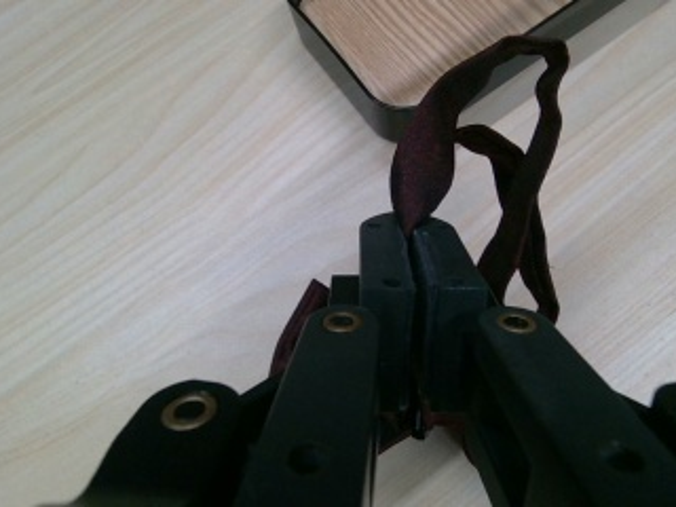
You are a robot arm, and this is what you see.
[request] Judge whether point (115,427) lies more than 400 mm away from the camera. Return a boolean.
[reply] False
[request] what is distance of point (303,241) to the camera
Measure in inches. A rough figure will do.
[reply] Approximately 8 in.
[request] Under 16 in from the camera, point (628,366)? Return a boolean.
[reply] True
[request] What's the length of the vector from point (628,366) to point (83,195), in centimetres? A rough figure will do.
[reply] My estimate is 26 cm.
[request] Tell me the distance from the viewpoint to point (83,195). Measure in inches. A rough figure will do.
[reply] I'd say 9 in.
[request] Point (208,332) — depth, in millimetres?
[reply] Maybe 207 mm.
